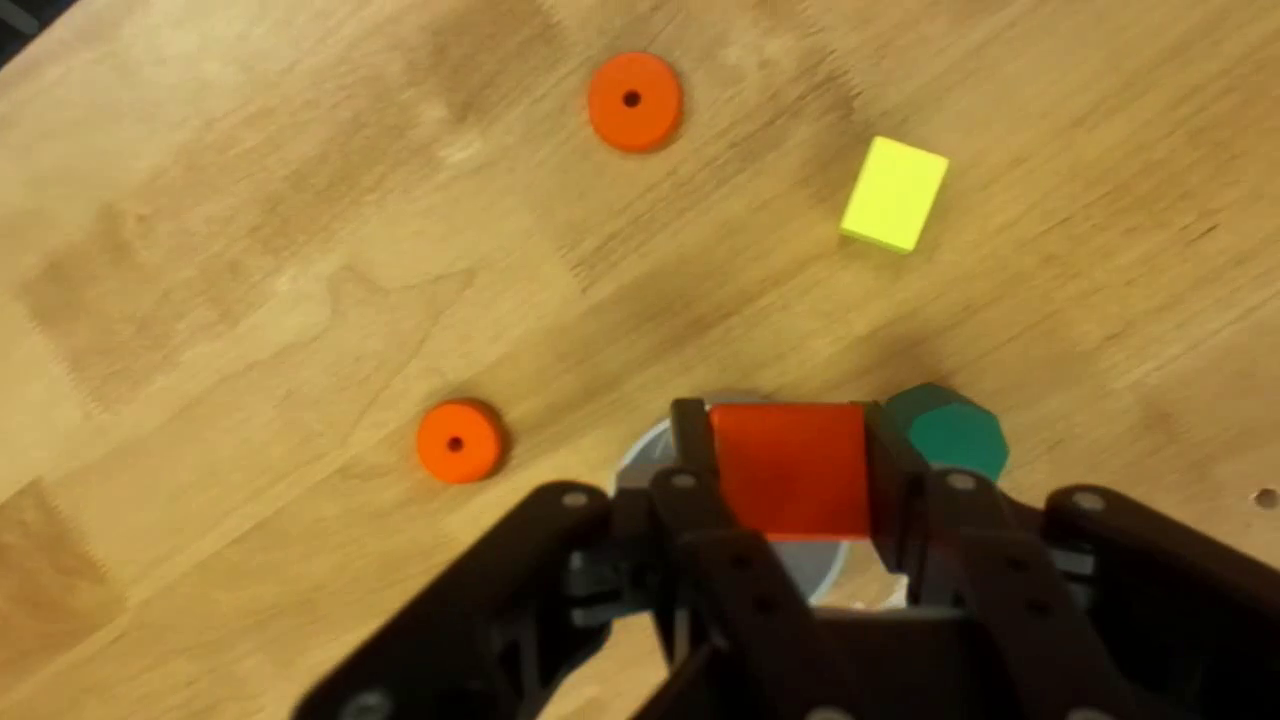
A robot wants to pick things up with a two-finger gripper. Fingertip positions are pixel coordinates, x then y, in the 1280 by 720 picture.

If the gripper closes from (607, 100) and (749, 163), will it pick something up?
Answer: No

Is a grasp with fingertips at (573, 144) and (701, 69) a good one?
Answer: Yes

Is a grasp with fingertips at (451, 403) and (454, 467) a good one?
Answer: No

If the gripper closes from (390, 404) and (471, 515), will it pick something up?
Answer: No

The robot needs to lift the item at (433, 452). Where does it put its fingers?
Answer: [[423, 384], [509, 493]]

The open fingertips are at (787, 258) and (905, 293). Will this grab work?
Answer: No

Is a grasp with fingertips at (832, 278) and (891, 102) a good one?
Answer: Yes

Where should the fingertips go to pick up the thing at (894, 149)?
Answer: [[818, 177], [941, 218]]

